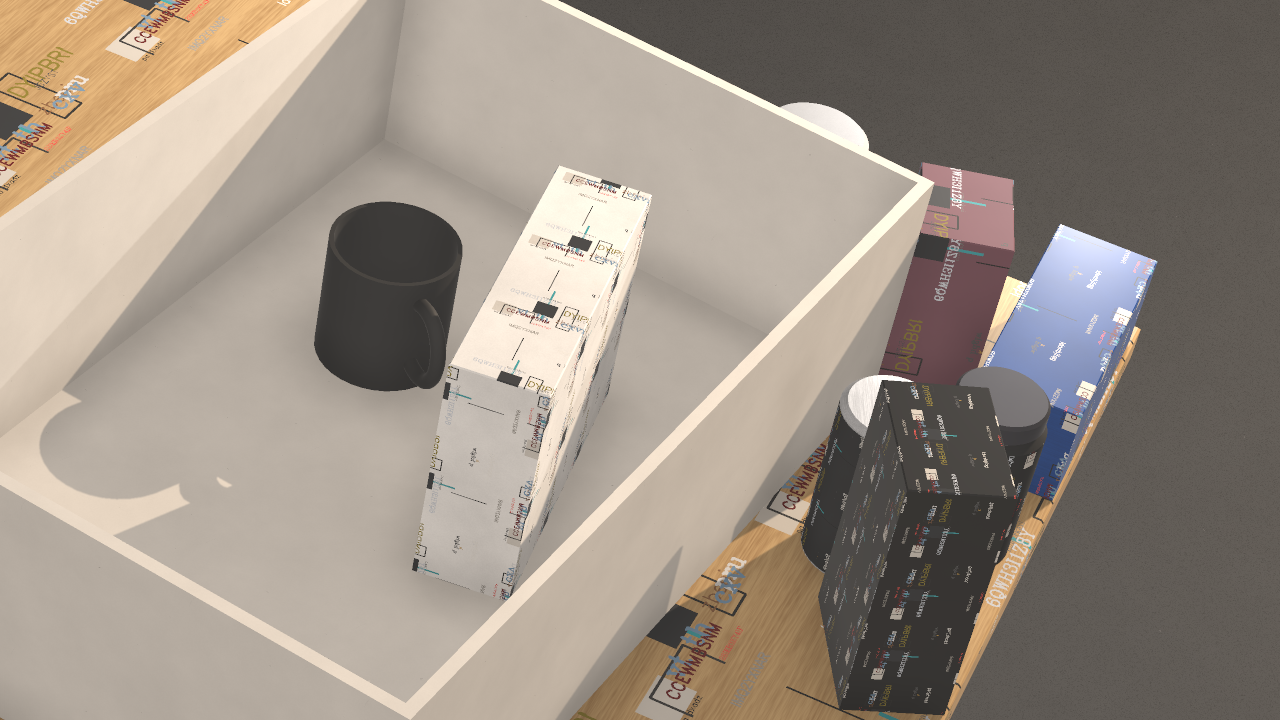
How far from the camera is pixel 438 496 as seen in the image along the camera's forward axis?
6.044ft

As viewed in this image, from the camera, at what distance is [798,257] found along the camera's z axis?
207.0 centimetres

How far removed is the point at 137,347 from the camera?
1.99m

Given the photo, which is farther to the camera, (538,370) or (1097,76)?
(1097,76)

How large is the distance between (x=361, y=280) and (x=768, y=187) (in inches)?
11.14

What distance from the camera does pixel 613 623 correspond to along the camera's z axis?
180.6cm

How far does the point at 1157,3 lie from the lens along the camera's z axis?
159.54 inches

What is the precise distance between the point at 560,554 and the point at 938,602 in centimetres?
25.6

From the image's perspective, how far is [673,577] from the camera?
1875 mm

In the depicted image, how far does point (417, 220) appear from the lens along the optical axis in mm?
2015

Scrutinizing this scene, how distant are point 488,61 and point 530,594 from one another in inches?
22.79

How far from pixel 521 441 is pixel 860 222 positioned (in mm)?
339

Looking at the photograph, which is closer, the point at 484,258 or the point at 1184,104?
the point at 484,258

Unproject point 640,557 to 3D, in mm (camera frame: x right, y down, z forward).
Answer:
(0, 112, 1793)

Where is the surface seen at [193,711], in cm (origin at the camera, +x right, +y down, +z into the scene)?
(-23.4, 18.4, 165.0)

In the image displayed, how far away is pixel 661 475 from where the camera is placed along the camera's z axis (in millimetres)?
1755

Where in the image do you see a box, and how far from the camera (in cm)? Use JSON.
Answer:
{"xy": [915, 547], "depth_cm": 177.8}

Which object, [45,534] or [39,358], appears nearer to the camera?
[45,534]
